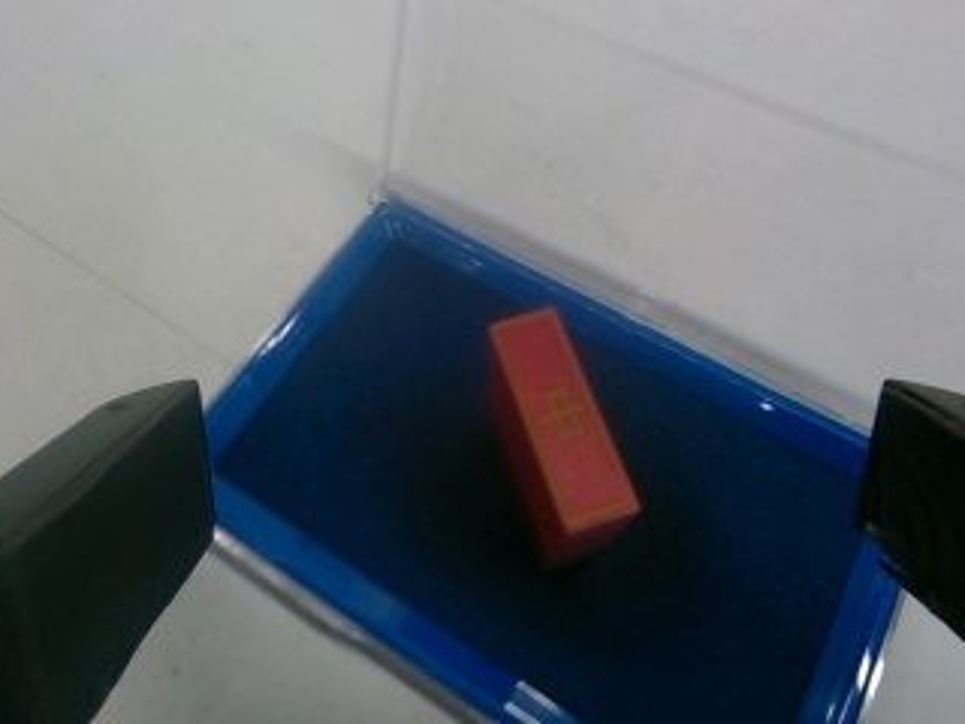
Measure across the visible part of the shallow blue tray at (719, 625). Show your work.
Physical size ~ 13.3 cm
Opposite edges: (252, 360), (873, 675)
Apparent size = sqrt((873 - 252)**2 + (675 - 360)**2) = 696 px
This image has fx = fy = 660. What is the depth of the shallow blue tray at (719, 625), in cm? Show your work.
Depth = focal length * physical size / apparent size = 660 * 13.3 / 696 = 12.6 cm
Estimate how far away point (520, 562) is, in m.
0.12
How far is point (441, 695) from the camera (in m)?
0.13
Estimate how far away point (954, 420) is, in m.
0.08
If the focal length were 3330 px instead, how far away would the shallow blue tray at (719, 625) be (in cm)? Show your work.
Depth = focal length * physical size / apparent size = 3330 * 13.3 / 696 = 63.6 cm
